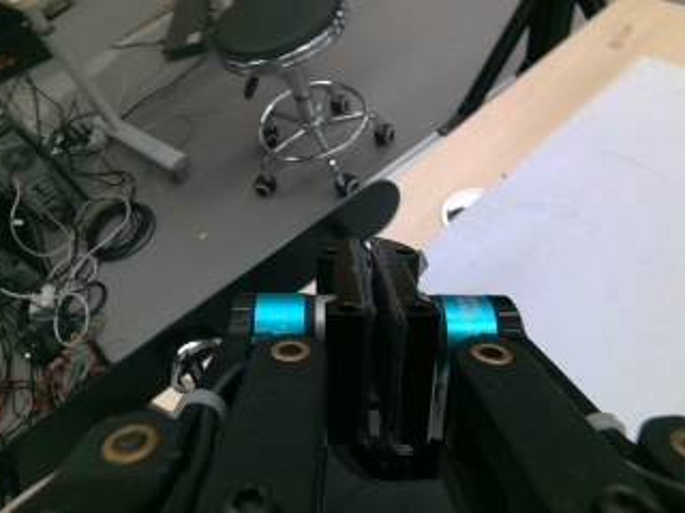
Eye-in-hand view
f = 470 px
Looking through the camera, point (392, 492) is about 28 centimeters away.
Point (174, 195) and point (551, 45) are 116 centimeters apart.
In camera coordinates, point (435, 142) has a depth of 133 centimeters.
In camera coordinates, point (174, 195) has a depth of 142 centimeters.
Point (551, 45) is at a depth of 128 centimeters.
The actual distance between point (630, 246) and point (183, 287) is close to 108 centimeters.
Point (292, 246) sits 15 centimeters from the camera.
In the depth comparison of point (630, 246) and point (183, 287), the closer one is point (630, 246).
